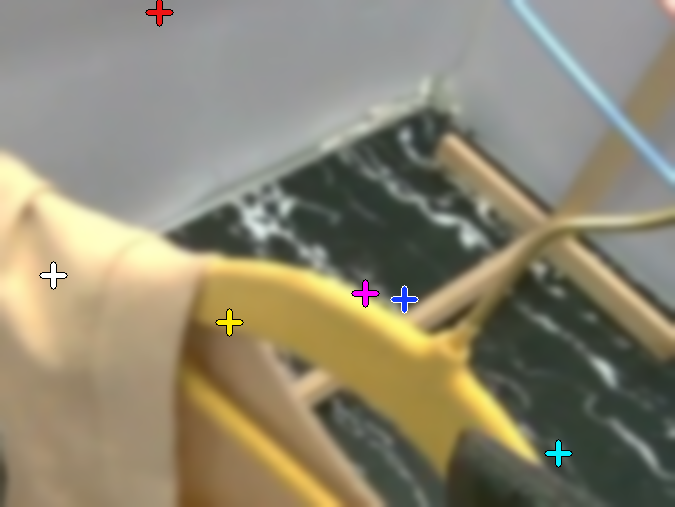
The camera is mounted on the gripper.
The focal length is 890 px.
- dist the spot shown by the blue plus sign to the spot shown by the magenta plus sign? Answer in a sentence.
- The real-world distance between the spot shown by the blue plus sign and the spot shown by the magenta plus sign is approximately 0.032 m.
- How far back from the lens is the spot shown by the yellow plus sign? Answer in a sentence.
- Looking through the camera, the spot shown by the yellow plus sign is about 0.203 m away.
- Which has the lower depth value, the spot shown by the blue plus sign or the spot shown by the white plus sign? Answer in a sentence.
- Between the spot shown by the white plus sign and the spot shown by the blue plus sign, the nearer to the camera turns out to be the spot shown by the white plus sign.
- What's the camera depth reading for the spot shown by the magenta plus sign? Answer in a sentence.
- The distance between the camera and the spot shown by the magenta plus sign comes out to 0.720 m.
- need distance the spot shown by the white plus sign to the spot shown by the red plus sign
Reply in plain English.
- Straight-line distance, the spot shown by the white plus sign to the spot shown by the red plus sign: 0.407 m.
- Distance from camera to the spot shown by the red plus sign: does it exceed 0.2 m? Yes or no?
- Yes.
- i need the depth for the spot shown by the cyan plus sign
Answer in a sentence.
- The spot shown by the cyan plus sign has a depth from the camera of 0.658 m.
